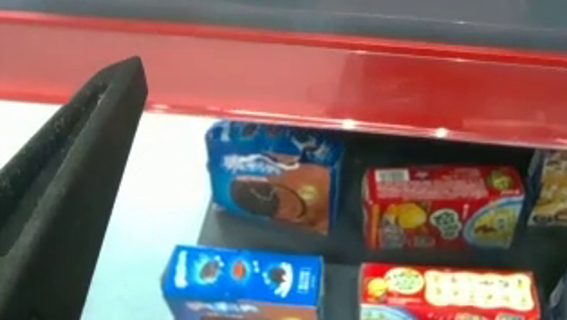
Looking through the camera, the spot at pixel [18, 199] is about 92 mm away.
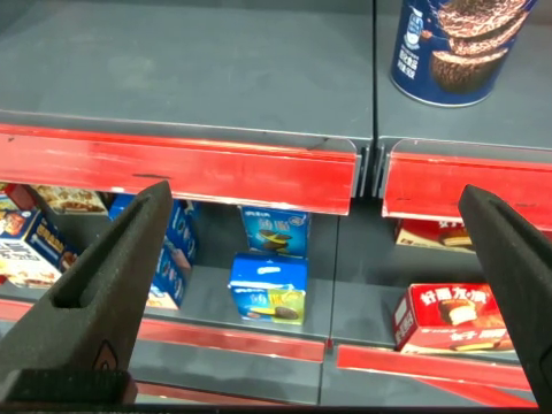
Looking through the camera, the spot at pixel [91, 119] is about 249 mm away.
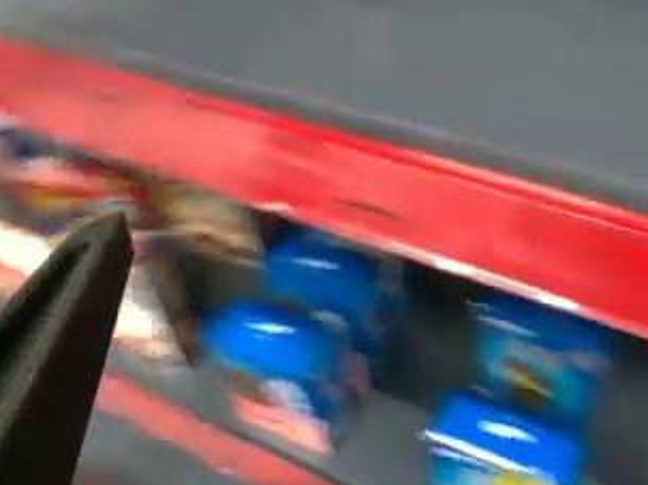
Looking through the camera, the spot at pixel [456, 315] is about 658 mm away.
